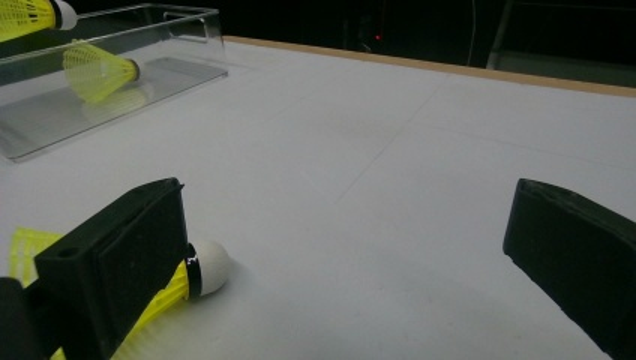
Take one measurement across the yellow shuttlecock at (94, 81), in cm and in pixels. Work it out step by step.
Actual size ~ 4.8 cm
Edges: (88, 100), (106, 51)
Apparent size = sqrt((106 - 88)**2 + (100 - 51)**2) = 52 px
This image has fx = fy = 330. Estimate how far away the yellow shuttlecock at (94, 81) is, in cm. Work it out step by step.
Depth = focal length * actual size / apparent size = 330 * 4.8 / 52 = 30.5 cm
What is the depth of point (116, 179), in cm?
24.6
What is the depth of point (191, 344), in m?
0.142
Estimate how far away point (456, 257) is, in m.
0.176
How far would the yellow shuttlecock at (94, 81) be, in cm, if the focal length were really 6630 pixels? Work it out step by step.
Depth = focal length * actual size / apparent size = 6630 * 4.8 / 52 = 612.0 cm
